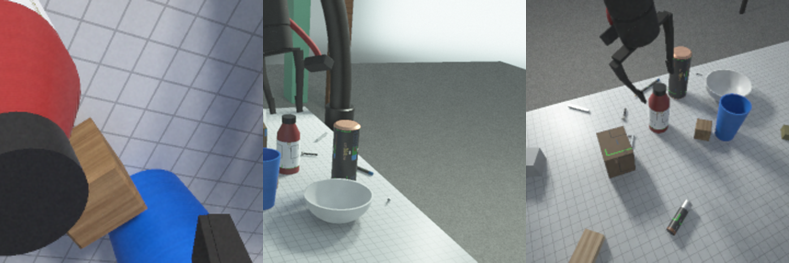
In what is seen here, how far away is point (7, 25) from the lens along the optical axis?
0.136 m

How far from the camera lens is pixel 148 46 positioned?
0.263 metres

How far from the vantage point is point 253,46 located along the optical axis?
0.936ft

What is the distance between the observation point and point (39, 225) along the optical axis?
12.7cm

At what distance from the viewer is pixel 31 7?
0.152 m
